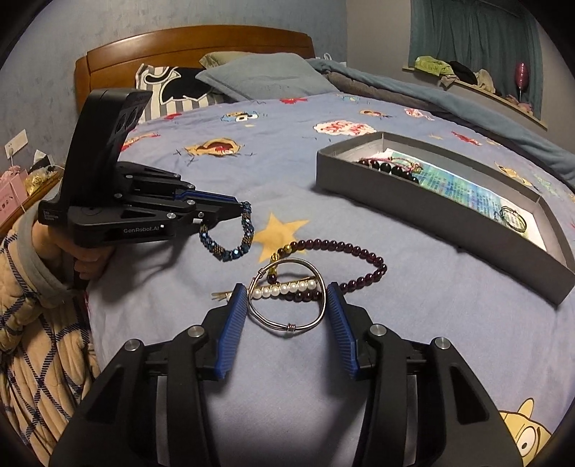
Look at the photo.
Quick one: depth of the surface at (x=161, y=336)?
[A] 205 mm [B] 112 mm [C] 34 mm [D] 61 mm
B
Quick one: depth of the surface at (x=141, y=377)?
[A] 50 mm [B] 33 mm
A
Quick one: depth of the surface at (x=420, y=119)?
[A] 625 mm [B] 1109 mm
A
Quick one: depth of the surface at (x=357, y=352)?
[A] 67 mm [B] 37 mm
A
